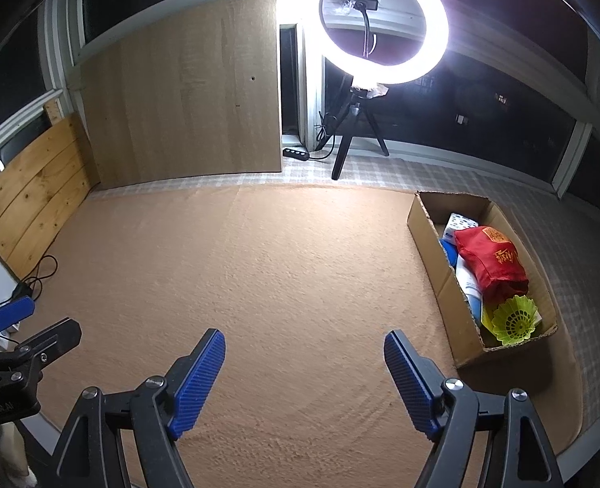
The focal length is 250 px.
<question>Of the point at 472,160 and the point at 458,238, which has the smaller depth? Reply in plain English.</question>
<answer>Of the point at 472,160 and the point at 458,238, the one in front from the camera's view is the point at 458,238.</answer>
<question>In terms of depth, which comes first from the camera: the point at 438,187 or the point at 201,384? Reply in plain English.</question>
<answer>The point at 438,187 and the point at 201,384 differ in depth, and the closer of them is the point at 201,384.</answer>
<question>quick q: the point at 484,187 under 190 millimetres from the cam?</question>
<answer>No.</answer>
